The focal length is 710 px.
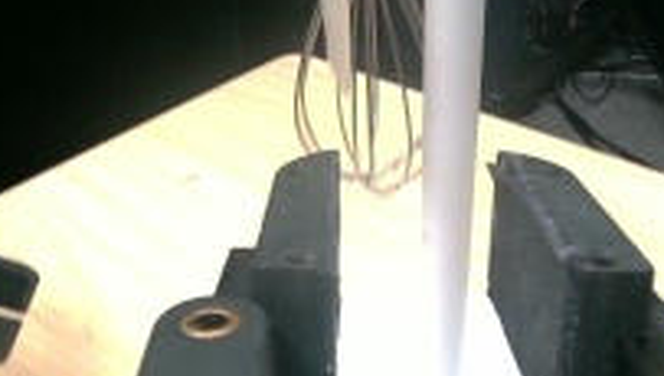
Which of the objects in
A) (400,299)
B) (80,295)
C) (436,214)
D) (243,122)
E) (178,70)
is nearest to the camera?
(436,214)

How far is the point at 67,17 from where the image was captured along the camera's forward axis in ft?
4.40

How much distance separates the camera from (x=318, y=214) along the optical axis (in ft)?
0.28

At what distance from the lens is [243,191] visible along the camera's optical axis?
55.3 centimetres

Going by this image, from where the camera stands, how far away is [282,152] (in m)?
0.60

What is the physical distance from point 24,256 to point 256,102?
254mm

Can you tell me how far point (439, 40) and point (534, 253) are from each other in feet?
0.48

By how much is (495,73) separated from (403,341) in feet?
4.78

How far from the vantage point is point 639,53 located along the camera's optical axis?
2.03 metres

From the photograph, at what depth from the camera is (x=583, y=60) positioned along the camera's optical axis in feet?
6.43

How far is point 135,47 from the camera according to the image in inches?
58.07

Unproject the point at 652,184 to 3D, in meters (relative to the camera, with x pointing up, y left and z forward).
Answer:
(0.003, -0.235, 0.512)

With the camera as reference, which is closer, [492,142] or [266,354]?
[266,354]

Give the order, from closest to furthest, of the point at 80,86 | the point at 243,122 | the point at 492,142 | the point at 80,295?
the point at 80,295
the point at 492,142
the point at 243,122
the point at 80,86

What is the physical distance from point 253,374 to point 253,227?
456mm

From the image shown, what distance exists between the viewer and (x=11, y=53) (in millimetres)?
1294

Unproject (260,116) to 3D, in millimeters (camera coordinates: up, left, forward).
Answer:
(66, 65, 649)

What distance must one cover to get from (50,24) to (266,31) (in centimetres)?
53.2

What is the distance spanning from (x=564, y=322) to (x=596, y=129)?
177.7 cm

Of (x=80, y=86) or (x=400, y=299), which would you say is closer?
(x=400, y=299)

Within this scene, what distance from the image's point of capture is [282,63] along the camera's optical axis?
28.99 inches

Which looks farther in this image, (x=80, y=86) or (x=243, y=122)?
(x=80, y=86)

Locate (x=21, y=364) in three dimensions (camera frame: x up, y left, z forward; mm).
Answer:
(-104, 183, 427)
